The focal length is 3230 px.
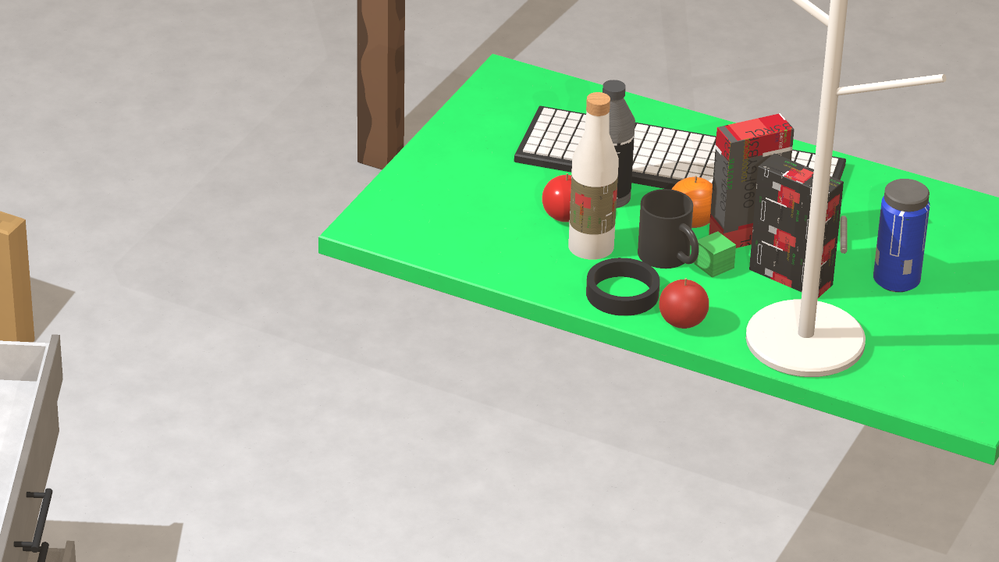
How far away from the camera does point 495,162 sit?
440.5 centimetres

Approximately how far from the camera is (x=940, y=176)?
6.058 m

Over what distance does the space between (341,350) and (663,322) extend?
1.539m

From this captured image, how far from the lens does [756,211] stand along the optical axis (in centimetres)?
415.9

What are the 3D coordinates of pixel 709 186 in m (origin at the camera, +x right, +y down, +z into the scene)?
(0.276, -0.124, 4.264)

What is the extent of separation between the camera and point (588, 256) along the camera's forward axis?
4.225 m

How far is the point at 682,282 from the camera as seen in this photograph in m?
4.091

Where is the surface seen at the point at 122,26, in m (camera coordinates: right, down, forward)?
(-0.749, -0.504, 6.417)

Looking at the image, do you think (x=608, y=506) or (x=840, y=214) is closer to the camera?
(x=840, y=214)

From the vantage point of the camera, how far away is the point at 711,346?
160.68 inches

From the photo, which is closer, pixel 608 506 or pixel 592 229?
pixel 592 229

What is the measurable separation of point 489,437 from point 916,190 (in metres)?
1.440

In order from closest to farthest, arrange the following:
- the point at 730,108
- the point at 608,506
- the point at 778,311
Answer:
the point at 778,311 → the point at 608,506 → the point at 730,108

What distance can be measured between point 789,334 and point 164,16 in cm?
265.5

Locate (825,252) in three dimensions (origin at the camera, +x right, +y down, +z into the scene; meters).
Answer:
(0.416, -0.036, 4.133)

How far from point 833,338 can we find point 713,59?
234.7 centimetres

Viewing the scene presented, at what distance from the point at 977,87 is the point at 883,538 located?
4.564ft

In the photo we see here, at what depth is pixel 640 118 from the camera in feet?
14.772

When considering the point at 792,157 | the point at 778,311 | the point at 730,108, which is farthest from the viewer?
the point at 730,108

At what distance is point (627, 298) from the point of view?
412.0cm

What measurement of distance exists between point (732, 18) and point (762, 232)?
2.377 meters

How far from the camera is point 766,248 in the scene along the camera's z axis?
13.711 ft

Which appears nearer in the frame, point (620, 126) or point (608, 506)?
point (620, 126)
